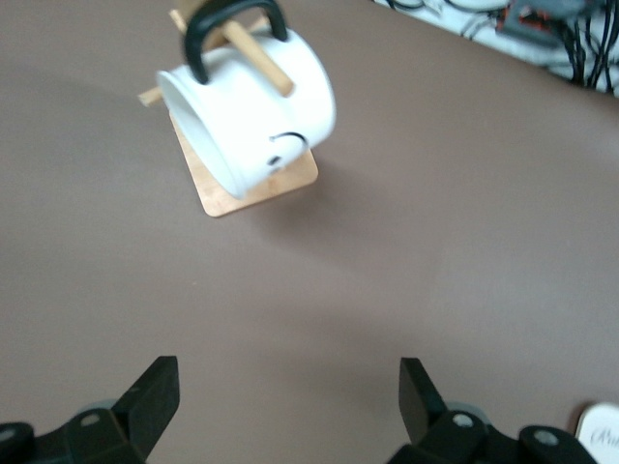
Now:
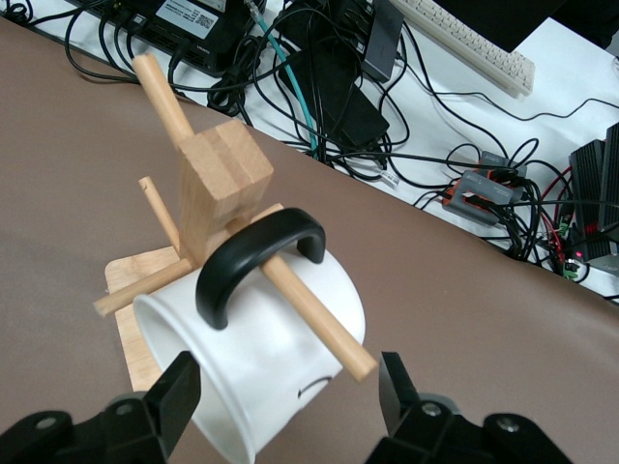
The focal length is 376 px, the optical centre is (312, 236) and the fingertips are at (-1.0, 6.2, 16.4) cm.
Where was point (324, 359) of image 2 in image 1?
[292, 118]
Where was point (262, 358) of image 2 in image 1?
[239, 106]
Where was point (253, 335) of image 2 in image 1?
[231, 90]
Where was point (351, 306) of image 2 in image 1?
[315, 82]
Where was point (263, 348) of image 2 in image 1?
[239, 100]
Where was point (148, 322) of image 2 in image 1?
[175, 107]
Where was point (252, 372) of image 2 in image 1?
[232, 116]
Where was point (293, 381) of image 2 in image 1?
[264, 125]
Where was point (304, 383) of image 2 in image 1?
[275, 132]
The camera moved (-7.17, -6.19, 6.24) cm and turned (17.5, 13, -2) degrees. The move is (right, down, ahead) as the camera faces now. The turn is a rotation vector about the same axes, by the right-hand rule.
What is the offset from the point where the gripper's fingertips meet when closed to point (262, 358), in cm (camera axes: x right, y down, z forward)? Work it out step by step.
In image 1: (239, 106)
Lens distortion: small
Corrected for the turn = (239, 106) rotated by (-17.5, -13, 2) degrees = (154, 218)
Parallax in y = 218 - 358 = -140 px
Pixels from centre = 218 - 236 = -18 px
Depth = (focal length × move down - pixels from centre × move ahead) / parallax = (376 × (-6.19) - (-18) × 6.24) / (-140) = (-2327.44 - (-112.32)) / (-140) = -2215.12 / (-140) = 15.8 cm
Right of the camera = (x - centre x) × depth / focal length = (262 - 312) × 15.8 / 376 = -2.1 cm
Down from the camera = (y - centre y) × depth / focal length = (358 - 236) × 15.8 / 376 = 5.1 cm
From the fingertips = (right, down, depth) - fingertips = (-2.1, 5.1, 15.8) - (-1.0, 6.2, 16.4) = (-1.1, -1.1, -0.6) cm
Between the fingers? maybe
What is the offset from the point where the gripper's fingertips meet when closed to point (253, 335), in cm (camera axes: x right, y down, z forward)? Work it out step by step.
In image 1: (231, 90)
Lens distortion: small
Corrected for the turn = (231, 90) rotated by (-17.5, -13, 2) degrees = (148, 202)
Parallax in y = 202 - 335 = -133 px
Pixels from centre = 202 - 236 = -34 px
Depth = (focal length × move down - pixels from centre × move ahead) / parallax = (376 × (-6.19) - (-34) × 6.24) / (-133) = (-2327.44 - (-212.16)) / (-133) = -2115.28 / (-133) = 15.9 cm
Right of the camera = (x - centre x) × depth / focal length = (253 - 312) × 15.9 / 376 = -2.5 cm
Down from the camera = (y - centre y) × depth / focal length = (335 - 236) × 15.9 / 376 = 4.2 cm
From the fingertips = (right, down, depth) - fingertips = (-2.5, 4.2, 15.9) - (-1.0, 6.2, 16.4) = (-1.5, -2.0, -0.5) cm
Between the fingers? no
